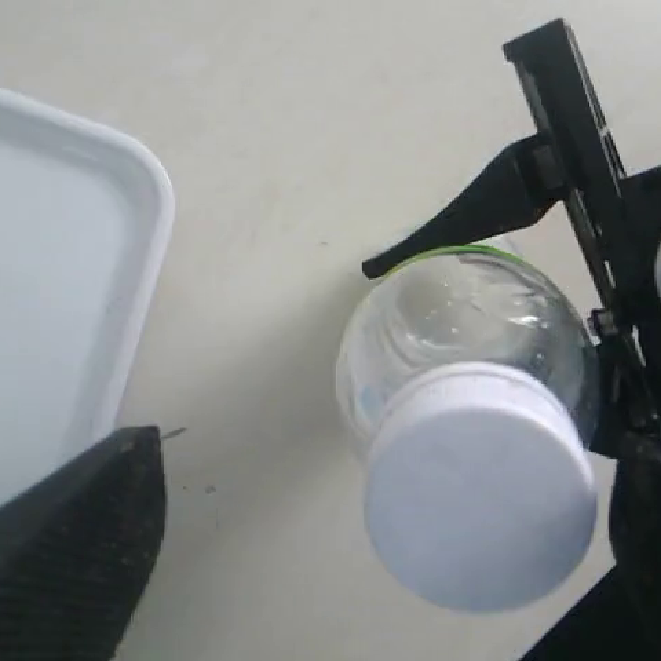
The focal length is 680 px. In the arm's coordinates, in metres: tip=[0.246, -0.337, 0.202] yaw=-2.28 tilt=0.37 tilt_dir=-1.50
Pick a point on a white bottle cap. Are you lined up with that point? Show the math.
White bottle cap: pixel (482, 496)
Where the gripper would land: (396, 477)
Gap right in the image ≈ 0.015 m
Gap up in the image ≈ -0.004 m
Image right, in the arm's axes = (cos(yaw), sin(yaw)) = (cos(-2.28), sin(-2.28)) = (-0.651, -0.759)
Image up, in the arm's axes = (-sin(yaw), cos(yaw)) = (0.759, -0.651)
Move = gap right × image right + gap up × image up = 0.015 × (-0.651, -0.759) + (-0.004) × (0.759, -0.651) = (-0.013, -0.009) m
Goal = tip + move = (0.246, -0.337) + (-0.013, -0.009) = (0.233, -0.346) m
Distance to move = √((-0.013)² + (-0.009)²) = 0.016 m
Lined up (within 0.02 m)? 0.016 < 0.02, so yes
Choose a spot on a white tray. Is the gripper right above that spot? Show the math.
White tray: pixel (64, 203)
Where the gripper would land: (396, 477)
Gap right in the image ≈ -0.090 m
Gap up in the image ≈ 0.054 m
Image right, in the arm's axes = (cos(yaw), sin(yaw)) = (cos(-2.28), sin(-2.28)) = (-0.651, -0.759)
Image up, in the arm's axes = (-sin(yaw), cos(yaw)) = (0.759, -0.651)
Move = gap right × image right + gap up × image up = -0.090 × (-0.651, -0.759) + 0.054 × (0.759, -0.651) = (0.100, 0.033) m
Goal = tip + move = (0.246, -0.337) + (0.100, 0.033) = (0.346, -0.304) m
Distance to move = √(0.100² + 0.033²) = 0.105 m
Lined up (within 0.02 m)? 0.105 ≥ 0.02, so no
